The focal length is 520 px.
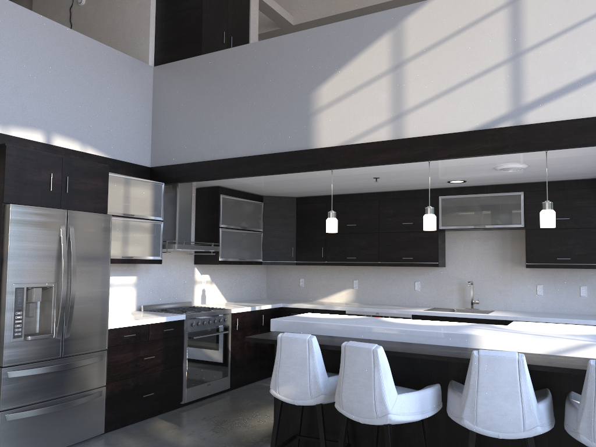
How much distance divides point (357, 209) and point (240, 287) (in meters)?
1.88

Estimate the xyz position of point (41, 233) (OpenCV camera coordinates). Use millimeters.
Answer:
(-1821, 16, 3658)

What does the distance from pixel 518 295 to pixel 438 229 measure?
1148mm

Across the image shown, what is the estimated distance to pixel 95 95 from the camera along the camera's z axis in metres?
4.91

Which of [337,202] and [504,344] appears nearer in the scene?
[504,344]

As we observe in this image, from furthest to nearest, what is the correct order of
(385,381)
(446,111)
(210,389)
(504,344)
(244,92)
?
(210,389)
(244,92)
(446,111)
(504,344)
(385,381)

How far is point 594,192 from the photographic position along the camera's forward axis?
5.20 metres

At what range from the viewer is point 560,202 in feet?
17.5

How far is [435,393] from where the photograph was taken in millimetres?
2981

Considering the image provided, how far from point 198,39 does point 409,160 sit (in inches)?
106

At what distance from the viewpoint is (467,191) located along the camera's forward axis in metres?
5.81

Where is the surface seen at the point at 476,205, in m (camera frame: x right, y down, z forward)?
(1.99, -0.29, 5.75)

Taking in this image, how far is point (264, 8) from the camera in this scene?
6.53m

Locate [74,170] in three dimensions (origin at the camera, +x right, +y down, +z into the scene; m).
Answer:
(-1.73, -0.47, 3.98)

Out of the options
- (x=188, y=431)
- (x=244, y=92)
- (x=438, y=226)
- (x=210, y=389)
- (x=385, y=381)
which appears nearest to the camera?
(x=385, y=381)

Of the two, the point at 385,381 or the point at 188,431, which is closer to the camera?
the point at 385,381

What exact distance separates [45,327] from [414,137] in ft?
10.3

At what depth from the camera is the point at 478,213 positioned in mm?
5739

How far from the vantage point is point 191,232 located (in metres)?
5.63

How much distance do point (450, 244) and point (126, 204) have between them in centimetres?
373

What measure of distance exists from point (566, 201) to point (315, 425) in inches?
139

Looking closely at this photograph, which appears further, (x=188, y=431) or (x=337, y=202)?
(x=337, y=202)

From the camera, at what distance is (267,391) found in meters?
5.59
